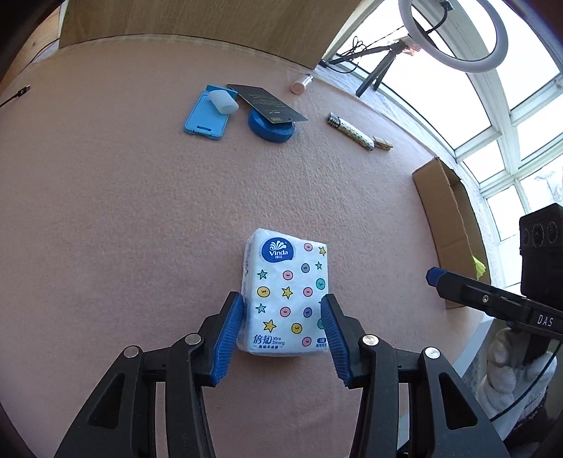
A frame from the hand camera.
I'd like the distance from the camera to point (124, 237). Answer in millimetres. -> It's about 131 mm away.
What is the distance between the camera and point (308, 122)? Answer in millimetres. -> Estimated at 266 mm.
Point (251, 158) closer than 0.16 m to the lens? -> no
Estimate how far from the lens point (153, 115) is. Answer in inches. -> The camera is 6.7 in from point (153, 115).
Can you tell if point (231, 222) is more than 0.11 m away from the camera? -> yes
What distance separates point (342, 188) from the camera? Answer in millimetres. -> Approximately 248 mm.
